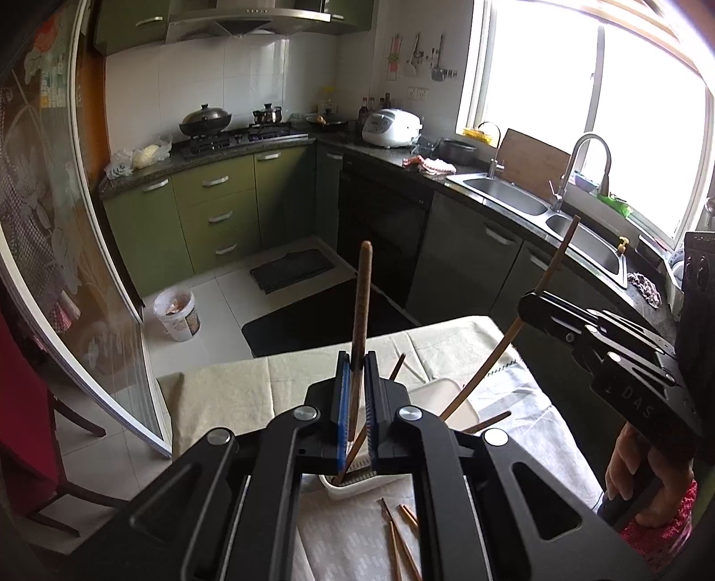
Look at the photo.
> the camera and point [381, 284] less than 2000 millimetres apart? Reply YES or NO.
YES
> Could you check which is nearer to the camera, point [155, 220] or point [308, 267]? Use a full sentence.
Comparing point [155, 220] and point [308, 267], the smaller distance from the camera belongs to point [155, 220].
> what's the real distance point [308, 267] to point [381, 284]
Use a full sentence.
In the real scene, point [308, 267] and point [381, 284] are separated by 512 millimetres, point to point.
